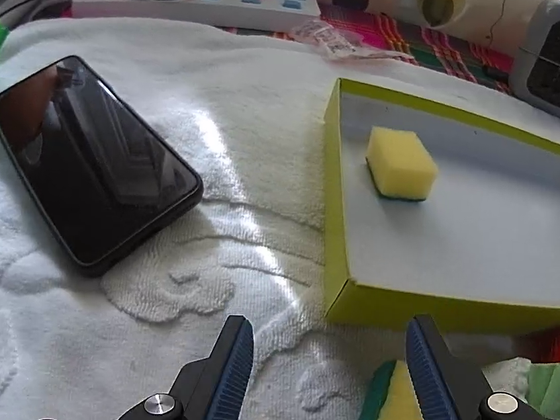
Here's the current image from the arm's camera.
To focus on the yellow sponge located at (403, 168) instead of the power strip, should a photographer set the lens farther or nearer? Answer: Nearer.
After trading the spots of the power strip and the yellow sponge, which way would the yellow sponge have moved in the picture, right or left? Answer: Left.
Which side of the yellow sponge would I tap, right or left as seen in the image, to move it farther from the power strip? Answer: Left.
